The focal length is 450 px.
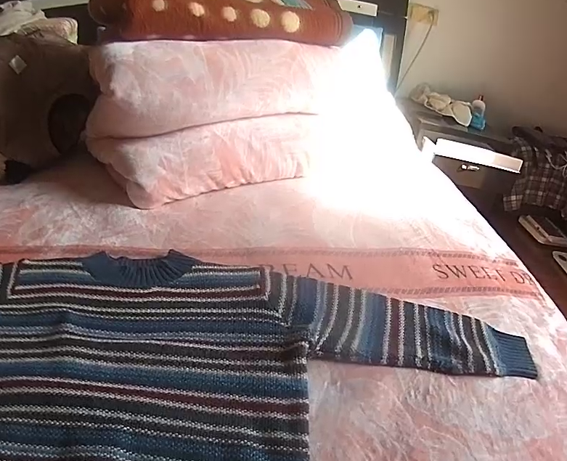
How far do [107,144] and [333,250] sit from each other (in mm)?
566

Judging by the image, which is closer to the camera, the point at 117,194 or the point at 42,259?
the point at 42,259

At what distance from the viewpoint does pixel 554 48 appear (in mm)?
2107

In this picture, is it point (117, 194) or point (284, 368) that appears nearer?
point (284, 368)

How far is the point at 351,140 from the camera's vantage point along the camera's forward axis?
120.9cm

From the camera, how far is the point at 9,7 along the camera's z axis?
1.32 metres

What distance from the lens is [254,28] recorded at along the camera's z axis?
35.50 inches

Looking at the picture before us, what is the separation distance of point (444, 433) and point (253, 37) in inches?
33.28

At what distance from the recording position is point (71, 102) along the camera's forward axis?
3.420 ft

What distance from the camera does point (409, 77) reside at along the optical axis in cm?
213.5

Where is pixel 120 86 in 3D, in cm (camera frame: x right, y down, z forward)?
(-29.8, -28.8, 77.8)

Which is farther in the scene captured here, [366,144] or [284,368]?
[366,144]

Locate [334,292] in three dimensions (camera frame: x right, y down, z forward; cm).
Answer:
(8.3, 10.1, 71.8)

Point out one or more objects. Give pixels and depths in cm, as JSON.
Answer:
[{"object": "nightstand", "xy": [472, 155], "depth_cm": 183.7}, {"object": "pink bed", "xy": [457, 453], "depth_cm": 47.9}, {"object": "blue striped knit sweater", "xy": [123, 409], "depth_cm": 46.9}]

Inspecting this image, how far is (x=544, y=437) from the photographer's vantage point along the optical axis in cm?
51.5

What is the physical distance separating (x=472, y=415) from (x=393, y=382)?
12.5 centimetres

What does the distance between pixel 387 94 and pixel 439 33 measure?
0.59 meters

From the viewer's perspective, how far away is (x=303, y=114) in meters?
1.09
